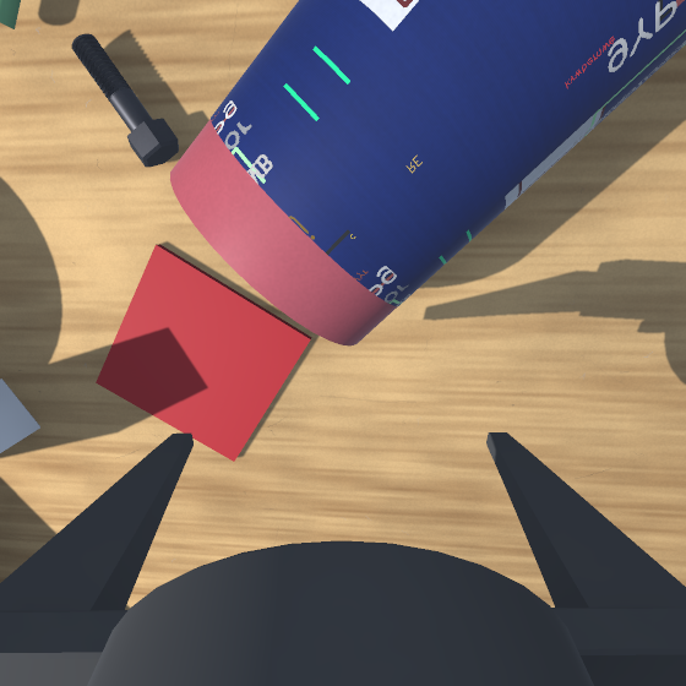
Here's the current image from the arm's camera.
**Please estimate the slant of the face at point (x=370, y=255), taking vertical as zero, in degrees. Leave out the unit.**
59

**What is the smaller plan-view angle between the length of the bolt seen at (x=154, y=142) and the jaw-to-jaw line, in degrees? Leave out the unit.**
57

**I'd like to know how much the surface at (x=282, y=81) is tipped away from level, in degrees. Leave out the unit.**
33

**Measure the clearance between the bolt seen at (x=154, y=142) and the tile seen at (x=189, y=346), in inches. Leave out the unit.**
1.0

